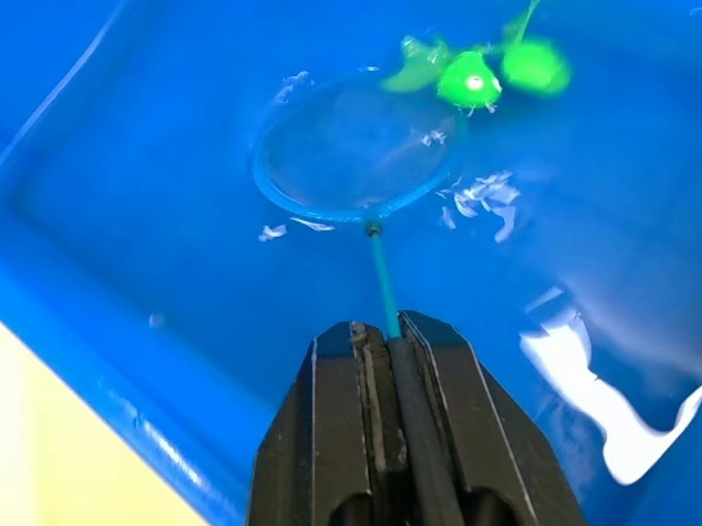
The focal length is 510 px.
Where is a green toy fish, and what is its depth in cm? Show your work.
Pixel: (534, 67)
Endpoints: (394, 90), (552, 44)
Span in pixels = sqrt((552 - 394)^2 + (90 - 44)^2) = 165 px
Physical span ≈ 5.3 cm
Depth = focal length * physical span / span in pixels = 510 * 5.3 / 165 = 16.4 cm
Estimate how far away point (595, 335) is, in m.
0.15
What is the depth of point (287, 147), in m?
0.17
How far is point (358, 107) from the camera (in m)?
0.17
